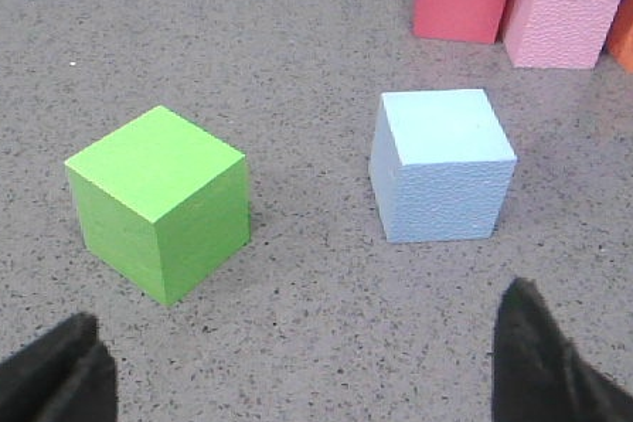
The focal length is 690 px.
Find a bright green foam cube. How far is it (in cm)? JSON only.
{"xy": [159, 189], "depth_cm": 31.3}
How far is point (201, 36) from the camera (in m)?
0.52
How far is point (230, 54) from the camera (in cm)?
50.1
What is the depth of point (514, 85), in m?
0.49
